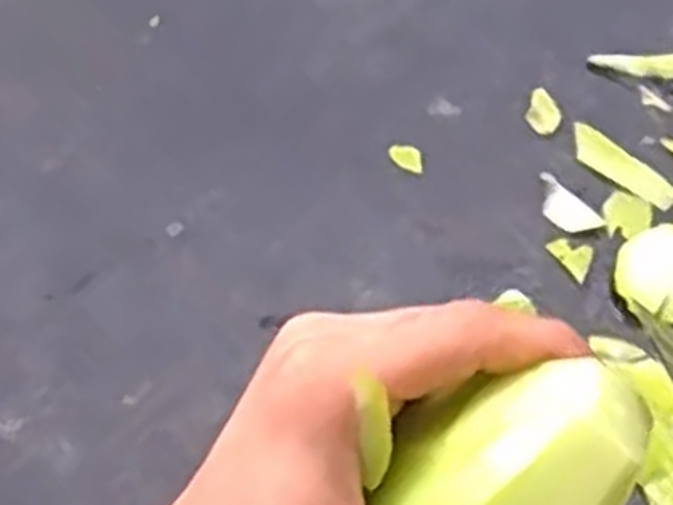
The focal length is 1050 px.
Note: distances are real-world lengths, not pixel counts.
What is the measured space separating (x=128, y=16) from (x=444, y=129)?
0.648 feet

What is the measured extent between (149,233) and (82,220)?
34 millimetres

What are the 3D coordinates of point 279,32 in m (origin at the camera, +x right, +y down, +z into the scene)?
(-0.033, -0.128, 0.606)

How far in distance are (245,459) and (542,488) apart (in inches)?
2.93

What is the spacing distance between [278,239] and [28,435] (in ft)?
0.462

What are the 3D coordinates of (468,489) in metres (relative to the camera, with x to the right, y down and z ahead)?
(0.032, 0.056, 0.255)

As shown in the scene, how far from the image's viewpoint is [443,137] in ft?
1.847

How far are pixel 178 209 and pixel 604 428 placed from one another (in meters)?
0.315

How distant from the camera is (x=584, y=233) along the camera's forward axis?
0.515 m

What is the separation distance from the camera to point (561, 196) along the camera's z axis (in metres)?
0.533

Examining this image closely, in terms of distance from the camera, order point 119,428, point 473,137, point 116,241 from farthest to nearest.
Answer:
point 473,137, point 116,241, point 119,428

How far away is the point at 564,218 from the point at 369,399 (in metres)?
0.288

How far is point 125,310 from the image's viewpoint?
18.69 inches

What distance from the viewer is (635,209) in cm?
52.8

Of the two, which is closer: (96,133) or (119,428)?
(119,428)

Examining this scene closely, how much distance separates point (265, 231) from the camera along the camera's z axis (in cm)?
51.0

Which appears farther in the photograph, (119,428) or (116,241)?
(116,241)

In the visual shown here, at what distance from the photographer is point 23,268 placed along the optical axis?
0.489 meters

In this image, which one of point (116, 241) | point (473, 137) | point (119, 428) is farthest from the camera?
point (473, 137)

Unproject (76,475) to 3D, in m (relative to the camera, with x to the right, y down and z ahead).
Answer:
(-0.100, 0.085, 0.423)

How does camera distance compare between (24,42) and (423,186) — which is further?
(24,42)

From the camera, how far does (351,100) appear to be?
0.575 meters

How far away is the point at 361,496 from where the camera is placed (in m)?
0.261
